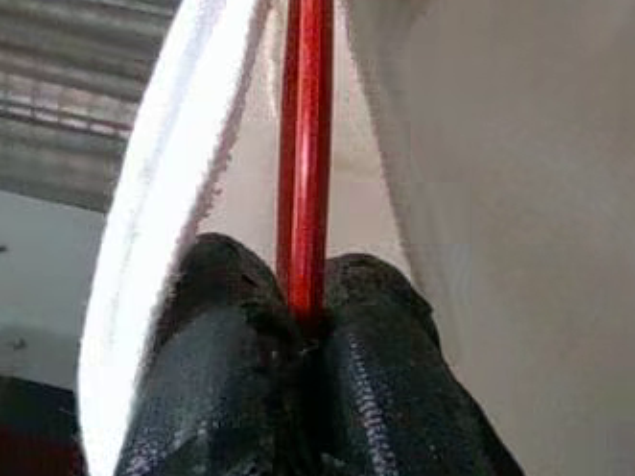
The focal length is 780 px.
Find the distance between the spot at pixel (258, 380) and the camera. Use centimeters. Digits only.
6.4
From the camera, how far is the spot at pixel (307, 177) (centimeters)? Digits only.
9.1
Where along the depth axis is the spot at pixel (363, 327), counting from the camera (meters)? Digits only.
0.075
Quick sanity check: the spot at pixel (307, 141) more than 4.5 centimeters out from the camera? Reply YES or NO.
YES
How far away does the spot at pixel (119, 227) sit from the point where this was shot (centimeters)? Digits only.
8.8
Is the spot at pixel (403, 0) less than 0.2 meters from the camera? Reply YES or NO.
YES
